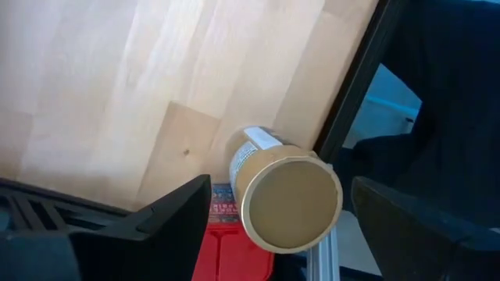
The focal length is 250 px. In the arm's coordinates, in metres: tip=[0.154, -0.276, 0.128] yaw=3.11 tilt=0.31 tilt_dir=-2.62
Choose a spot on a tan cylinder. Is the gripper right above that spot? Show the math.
Tan cylinder: at (285, 183)
Where the gripper would land: (260, 171)
Offset right in the picture ≈ 0.014 m
Offset up in the picture ≈ -0.008 m
Picture right, in the arm's axes = (cos(yaw), sin(yaw)) = (cos(3.11), sin(3.11)) = (-1.000, 0.032)
Picture up, in the arm's axes = (-sin(yaw), cos(yaw)) = (-0.032, -1.000)
Move = offset right * picture right + offset up * picture up = 0.014 * (-1.000, 0.032) + (-0.008) * (-0.032, -1.000) = (-0.014, 0.008) m
Goal = tip + move = (0.154, -0.276) + (-0.014, 0.008) = (0.140, -0.268) m
Distance to move = sqrt((-0.014)^2 + 0.008^2) = 0.016 m
Lined up (within 0.02 m)? 0.016 < 0.02, so yes
